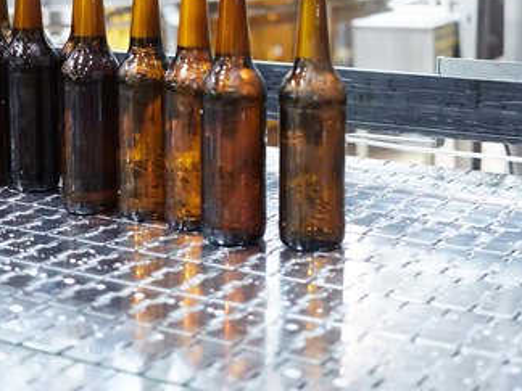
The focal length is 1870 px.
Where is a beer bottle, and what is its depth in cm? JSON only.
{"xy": [311, 134], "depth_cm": 189.5}
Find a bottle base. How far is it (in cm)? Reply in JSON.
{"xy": [311, 243], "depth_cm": 191.1}
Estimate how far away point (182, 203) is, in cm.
198.0
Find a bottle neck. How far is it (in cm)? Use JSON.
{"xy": [313, 28], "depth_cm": 186.5}
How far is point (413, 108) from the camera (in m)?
2.255
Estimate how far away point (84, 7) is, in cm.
200.7
